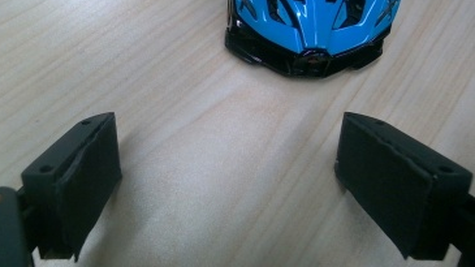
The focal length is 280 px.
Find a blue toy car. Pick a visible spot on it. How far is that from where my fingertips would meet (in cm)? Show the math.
Where the fingertips would meet: at (223, 129), depth ≈ 11.4 cm
Blue toy car: at (312, 3), depth ≈ 11.0 cm
Forward = object depth − fingertip depth = 11.0 − 11.4 = -0.4 cm
Right of the fingertips ≈ 3.5 cm
Down from the fingertips ≈ -5.0 cm
Total distance = √(forward² + right² + down²) = √((-0.4)² + 3.5² + (-5.0)²) = 6.1 cm
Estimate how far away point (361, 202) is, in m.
0.079
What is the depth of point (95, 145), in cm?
7.6
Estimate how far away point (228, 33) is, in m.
0.120
